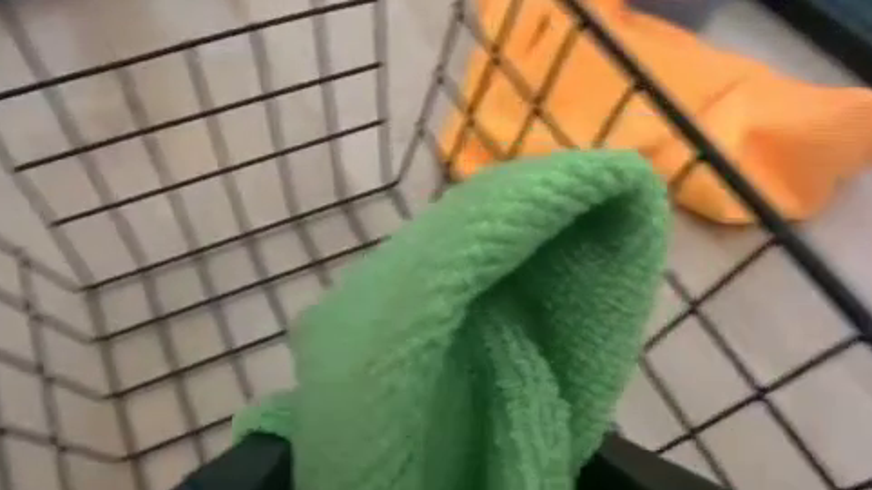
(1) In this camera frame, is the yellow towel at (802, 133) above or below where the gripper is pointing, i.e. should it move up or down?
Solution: up
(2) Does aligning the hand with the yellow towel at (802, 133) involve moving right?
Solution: Yes
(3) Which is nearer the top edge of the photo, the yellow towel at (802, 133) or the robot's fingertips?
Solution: The yellow towel at (802, 133)
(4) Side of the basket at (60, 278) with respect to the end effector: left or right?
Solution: left
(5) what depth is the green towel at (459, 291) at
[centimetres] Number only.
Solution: 7.0
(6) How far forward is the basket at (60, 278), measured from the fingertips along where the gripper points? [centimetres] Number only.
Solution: 15.8
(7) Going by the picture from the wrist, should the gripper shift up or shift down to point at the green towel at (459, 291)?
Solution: up
